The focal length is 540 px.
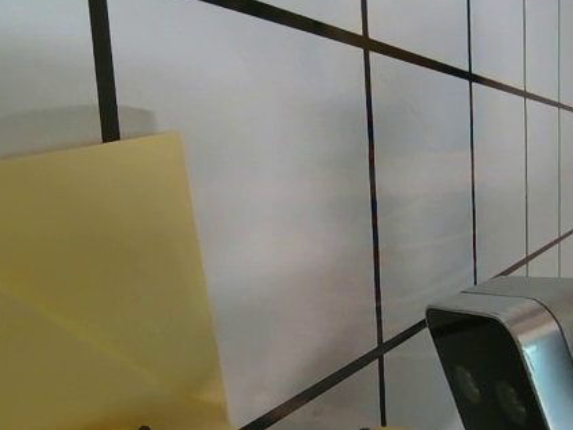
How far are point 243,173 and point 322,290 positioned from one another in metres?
0.045

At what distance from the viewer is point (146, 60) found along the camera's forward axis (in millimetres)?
103

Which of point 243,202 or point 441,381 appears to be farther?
point 441,381

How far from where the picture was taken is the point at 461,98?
0.246 metres

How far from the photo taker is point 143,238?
10.1 centimetres

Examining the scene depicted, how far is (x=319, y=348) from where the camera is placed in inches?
5.92

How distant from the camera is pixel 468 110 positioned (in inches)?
9.97

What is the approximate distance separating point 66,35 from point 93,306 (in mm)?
46

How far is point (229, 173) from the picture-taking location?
12.2 cm

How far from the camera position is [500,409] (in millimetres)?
121

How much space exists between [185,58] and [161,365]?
2.47 inches

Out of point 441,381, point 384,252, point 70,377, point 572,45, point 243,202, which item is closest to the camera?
point 70,377

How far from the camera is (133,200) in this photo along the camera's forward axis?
99 millimetres

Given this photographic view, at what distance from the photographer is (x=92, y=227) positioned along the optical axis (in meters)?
0.092

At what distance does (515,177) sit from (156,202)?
26.9cm

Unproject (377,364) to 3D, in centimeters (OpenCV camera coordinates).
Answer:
(3.1, 5.0, 17.9)

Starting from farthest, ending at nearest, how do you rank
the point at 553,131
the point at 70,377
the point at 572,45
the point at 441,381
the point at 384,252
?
the point at 572,45 > the point at 553,131 > the point at 441,381 > the point at 384,252 > the point at 70,377

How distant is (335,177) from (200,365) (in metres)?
0.072

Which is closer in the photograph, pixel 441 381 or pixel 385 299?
pixel 385 299

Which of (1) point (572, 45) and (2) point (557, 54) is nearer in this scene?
(2) point (557, 54)

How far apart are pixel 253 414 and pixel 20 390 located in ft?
0.201

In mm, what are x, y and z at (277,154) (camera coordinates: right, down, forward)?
(-2, -15, 137)

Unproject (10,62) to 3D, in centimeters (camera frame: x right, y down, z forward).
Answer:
(-4.3, -2.4, 8.2)
